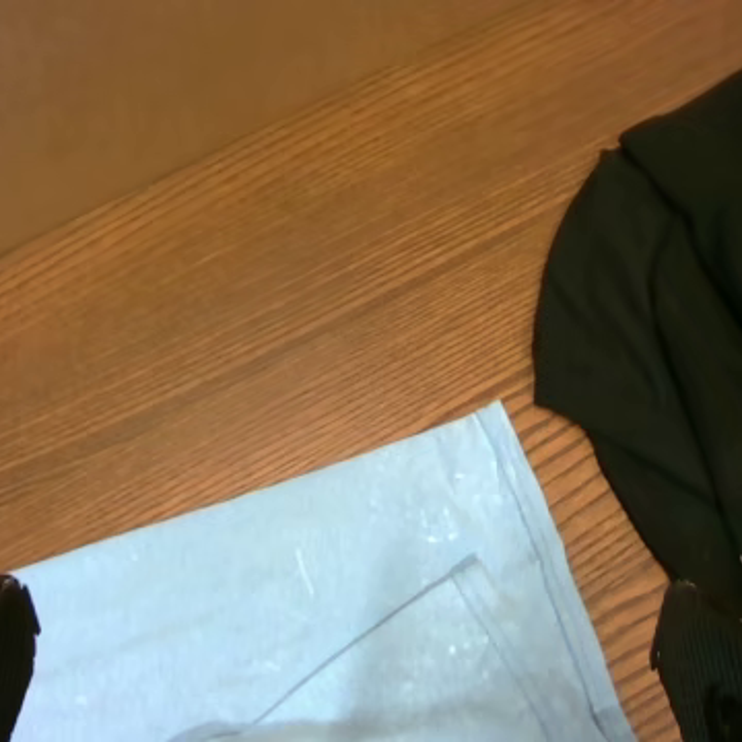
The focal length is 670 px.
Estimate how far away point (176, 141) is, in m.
0.457
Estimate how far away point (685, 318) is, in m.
0.369
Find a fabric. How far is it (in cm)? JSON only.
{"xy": [347, 606], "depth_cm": 33.6}
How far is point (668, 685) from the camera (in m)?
0.093
